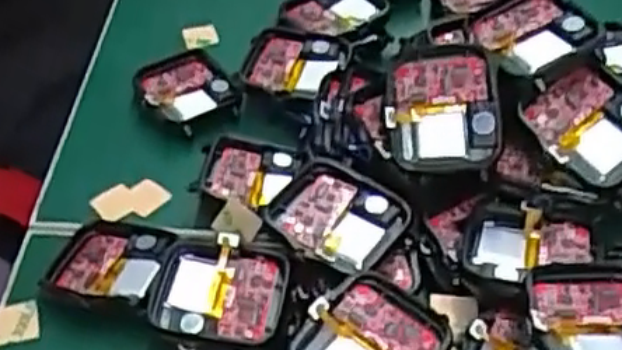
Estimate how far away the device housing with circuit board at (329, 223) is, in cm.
30.5
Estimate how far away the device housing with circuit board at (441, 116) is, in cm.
30.9
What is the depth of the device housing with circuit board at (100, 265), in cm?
31.8
